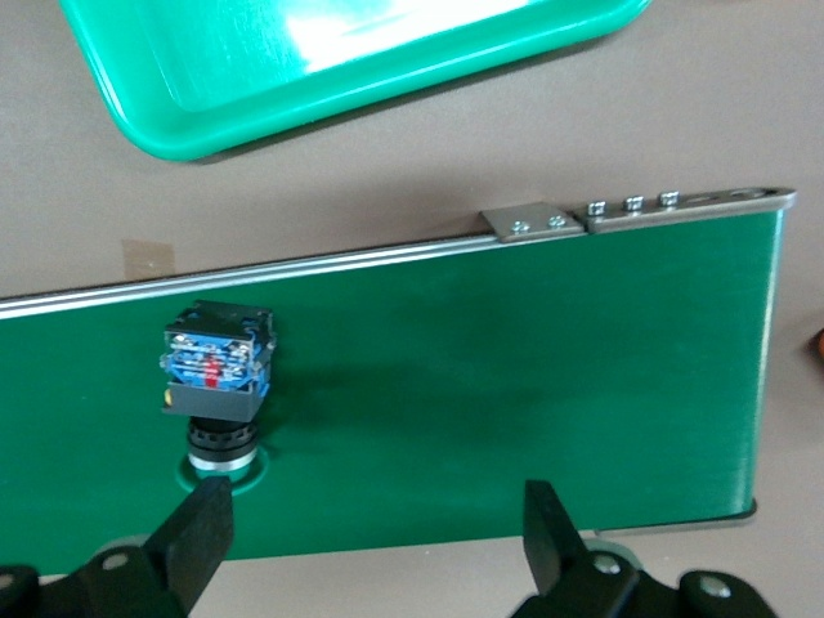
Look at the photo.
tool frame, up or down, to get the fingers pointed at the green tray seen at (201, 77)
The gripper should go up.

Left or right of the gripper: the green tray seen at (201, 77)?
Left!

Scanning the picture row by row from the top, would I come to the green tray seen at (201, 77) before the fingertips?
Yes.

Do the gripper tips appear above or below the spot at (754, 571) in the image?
In the image, the gripper tips are above the spot at (754, 571).

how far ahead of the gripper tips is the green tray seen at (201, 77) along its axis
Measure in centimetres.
Looks like 10.0 cm.

